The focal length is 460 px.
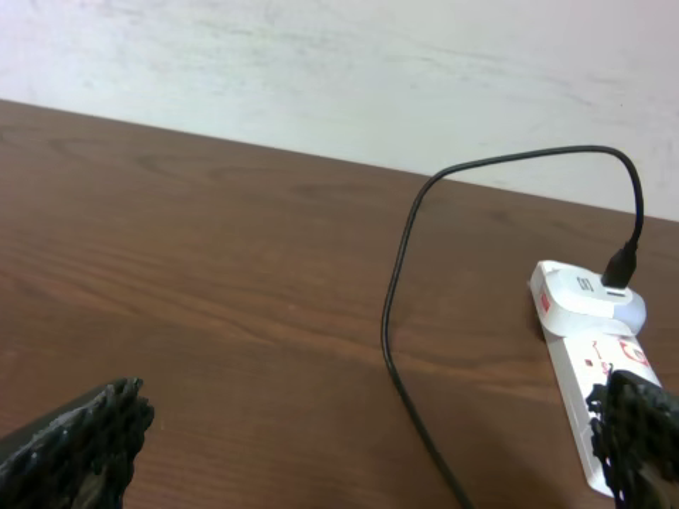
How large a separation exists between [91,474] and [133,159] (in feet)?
1.741

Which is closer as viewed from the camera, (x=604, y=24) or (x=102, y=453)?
(x=102, y=453)

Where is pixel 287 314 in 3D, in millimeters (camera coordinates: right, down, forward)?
(-38, 45, 347)

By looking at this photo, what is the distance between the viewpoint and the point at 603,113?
0.534 metres

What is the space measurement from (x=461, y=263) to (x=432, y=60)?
26.6 cm

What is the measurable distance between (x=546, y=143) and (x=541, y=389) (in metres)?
0.370

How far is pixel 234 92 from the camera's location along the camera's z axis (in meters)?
0.590

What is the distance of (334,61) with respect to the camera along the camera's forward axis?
0.554 meters

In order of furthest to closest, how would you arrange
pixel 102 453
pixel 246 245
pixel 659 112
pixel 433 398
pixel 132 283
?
pixel 659 112 > pixel 246 245 > pixel 132 283 > pixel 433 398 > pixel 102 453

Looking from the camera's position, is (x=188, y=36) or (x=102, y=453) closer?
(x=102, y=453)

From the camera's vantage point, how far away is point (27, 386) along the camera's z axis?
0.278 m

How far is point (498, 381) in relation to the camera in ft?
1.006

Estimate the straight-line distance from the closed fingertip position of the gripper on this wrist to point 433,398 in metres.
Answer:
0.212

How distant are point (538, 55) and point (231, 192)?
0.382 metres

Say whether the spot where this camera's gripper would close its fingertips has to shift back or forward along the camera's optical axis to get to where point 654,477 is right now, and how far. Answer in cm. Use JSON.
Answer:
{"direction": "back", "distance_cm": 2.3}

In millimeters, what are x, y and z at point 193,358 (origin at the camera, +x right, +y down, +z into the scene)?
(-95, 68, 305)

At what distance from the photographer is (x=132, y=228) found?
429mm

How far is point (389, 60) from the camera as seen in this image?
54.5 cm

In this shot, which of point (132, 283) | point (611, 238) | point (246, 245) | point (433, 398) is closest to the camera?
point (433, 398)

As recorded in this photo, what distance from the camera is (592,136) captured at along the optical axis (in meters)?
0.549

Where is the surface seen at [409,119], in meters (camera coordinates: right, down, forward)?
(0.089, -0.171, 0.578)

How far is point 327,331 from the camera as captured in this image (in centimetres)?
33.5

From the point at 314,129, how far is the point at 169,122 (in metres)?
0.200

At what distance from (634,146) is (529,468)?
0.465 metres

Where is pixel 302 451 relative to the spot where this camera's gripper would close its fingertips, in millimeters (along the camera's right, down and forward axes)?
(-25, 75, 160)

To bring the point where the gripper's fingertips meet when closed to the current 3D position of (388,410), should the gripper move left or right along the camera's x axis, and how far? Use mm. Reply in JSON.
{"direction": "right", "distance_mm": 26}

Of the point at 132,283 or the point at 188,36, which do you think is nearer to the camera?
the point at 132,283
